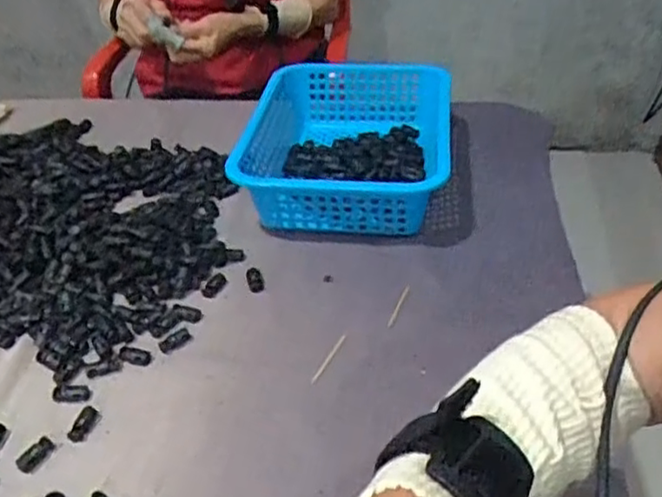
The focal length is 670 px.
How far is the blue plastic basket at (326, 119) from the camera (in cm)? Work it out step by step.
Edges: (226, 160), (451, 160)
True span: about 25.3 cm
Apparent span = 451 - 226 = 225 px
Distance = focal length * true span / apparent span = 670 * 25.3 / 225 = 75.3 cm
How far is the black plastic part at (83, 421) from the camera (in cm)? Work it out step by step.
Edges: (94, 408), (72, 441)
True span: about 3.1 cm
Apparent span = sqrt((94 - 72)^2 + (441 - 408)^2) = 40 px
Distance = focal length * true span / apparent span = 670 * 3.1 / 40 = 51.9 cm
